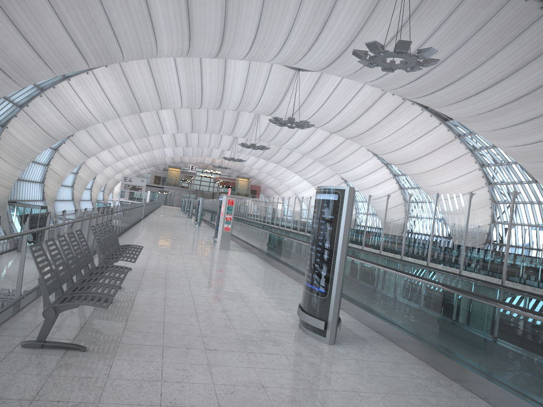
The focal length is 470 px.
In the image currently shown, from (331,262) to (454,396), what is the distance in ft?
6.39

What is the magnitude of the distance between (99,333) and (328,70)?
31.2m

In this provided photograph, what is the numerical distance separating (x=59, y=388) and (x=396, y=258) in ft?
22.7

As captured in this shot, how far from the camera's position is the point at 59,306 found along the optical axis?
3963 mm

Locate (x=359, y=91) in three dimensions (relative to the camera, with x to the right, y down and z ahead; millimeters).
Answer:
(8079, -10275, 43289)

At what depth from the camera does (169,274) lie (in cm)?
921

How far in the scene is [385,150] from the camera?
5098 cm

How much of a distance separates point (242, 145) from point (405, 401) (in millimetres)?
54743

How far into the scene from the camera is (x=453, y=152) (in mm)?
47221

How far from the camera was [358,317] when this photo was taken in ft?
23.6

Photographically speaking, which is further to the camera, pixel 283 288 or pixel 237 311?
pixel 283 288

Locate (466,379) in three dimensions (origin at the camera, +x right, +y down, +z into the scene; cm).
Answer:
(191, 172, 460)

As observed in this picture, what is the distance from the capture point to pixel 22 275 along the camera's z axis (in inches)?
212

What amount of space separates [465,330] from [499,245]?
2.37 metres

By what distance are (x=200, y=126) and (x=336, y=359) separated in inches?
2382

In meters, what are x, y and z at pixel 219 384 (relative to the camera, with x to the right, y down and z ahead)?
(-0.42, 1.48, 3.84)

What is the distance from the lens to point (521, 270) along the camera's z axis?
627 centimetres

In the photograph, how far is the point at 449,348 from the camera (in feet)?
16.7

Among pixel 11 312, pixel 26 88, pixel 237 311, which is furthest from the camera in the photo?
pixel 26 88

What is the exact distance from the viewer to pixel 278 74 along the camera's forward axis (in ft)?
138

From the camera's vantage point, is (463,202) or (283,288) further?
(283,288)

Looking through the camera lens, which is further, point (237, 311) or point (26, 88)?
point (26, 88)

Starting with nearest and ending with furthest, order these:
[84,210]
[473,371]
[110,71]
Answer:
[473,371], [84,210], [110,71]
